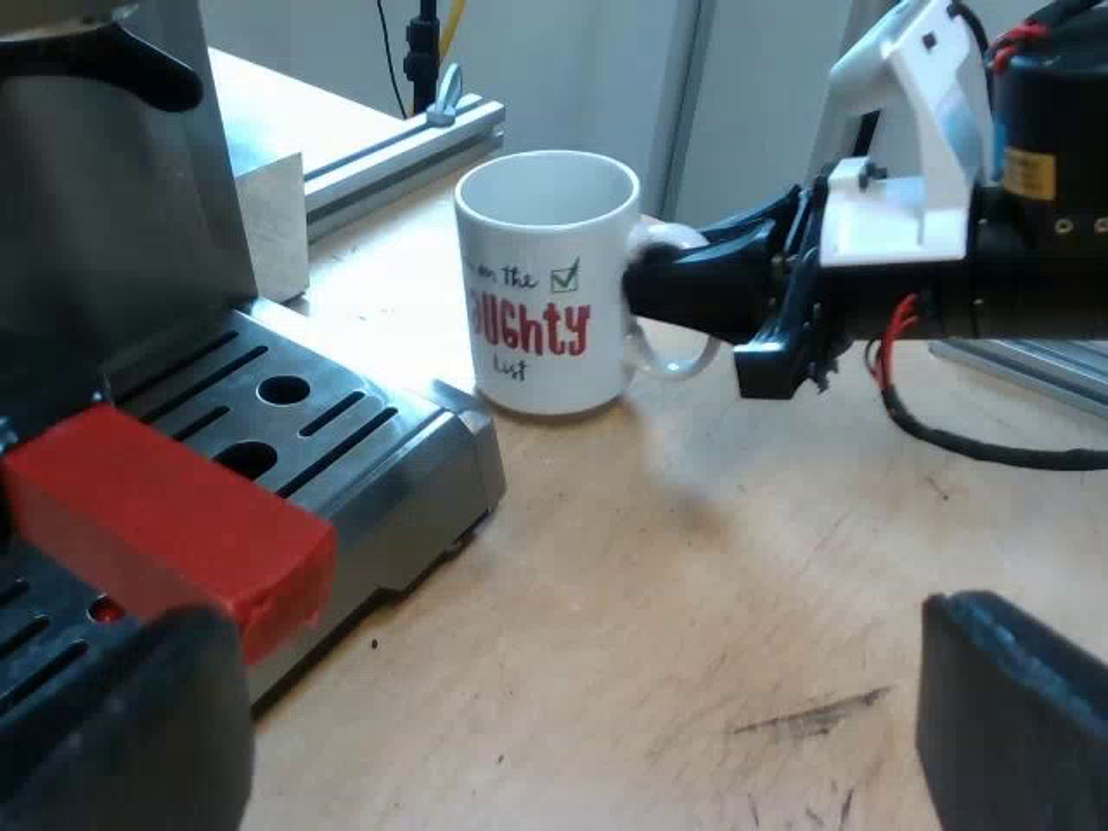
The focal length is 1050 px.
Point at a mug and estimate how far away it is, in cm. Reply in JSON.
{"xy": [547, 286], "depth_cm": 43.4}
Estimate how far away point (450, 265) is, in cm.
60.0
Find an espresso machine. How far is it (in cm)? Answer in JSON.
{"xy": [104, 191], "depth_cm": 36.1}
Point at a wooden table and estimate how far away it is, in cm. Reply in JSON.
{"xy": [693, 589], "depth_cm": 42.0}
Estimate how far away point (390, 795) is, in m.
0.333
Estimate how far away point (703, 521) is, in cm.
45.2
